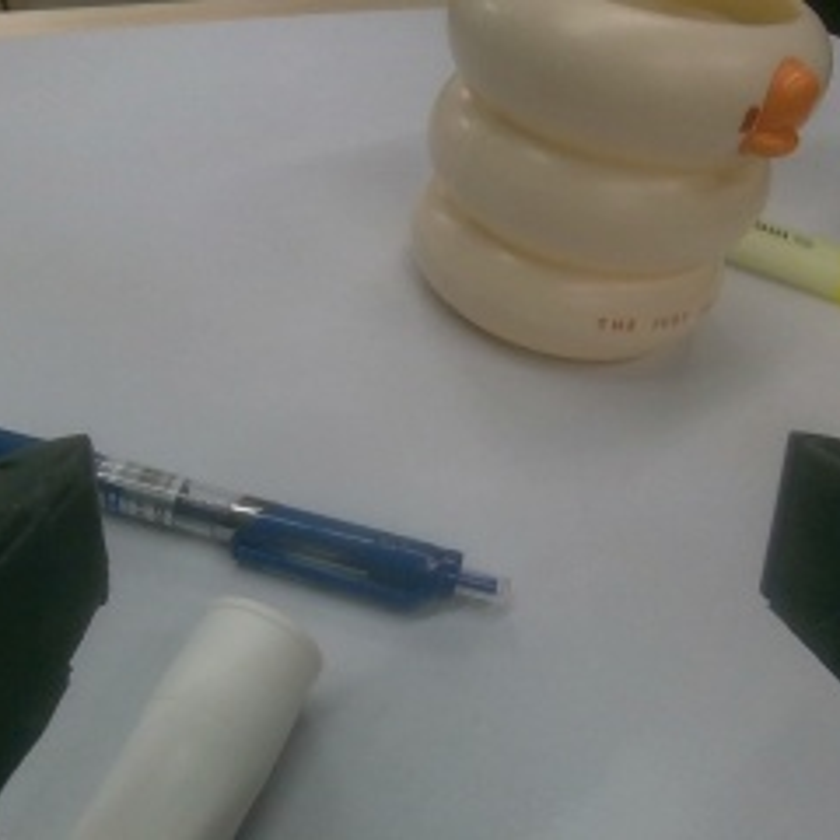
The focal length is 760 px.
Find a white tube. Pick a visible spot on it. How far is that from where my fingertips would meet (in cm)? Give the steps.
Where the fingertips would meet: at (426, 471), depth ≈ 11.4 cm
White tube: at (204, 747), depth ≈ 12.0 cm
Forward = object depth − fingertip depth = 12.0 − 11.4 = 0.6 cm
Right of the fingertips ≈ -3.4 cm
Down from the fingertips ≈ 4.4 cm
Distance = √(forward² + right² + down²) = √(0.6² + (-3.4)² + 4.4²) = 5.6 cm
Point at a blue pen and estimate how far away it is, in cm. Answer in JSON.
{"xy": [362, 561], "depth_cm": 16.5}
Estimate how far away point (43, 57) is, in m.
0.353
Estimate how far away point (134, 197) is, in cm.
27.5
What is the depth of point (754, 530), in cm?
19.8
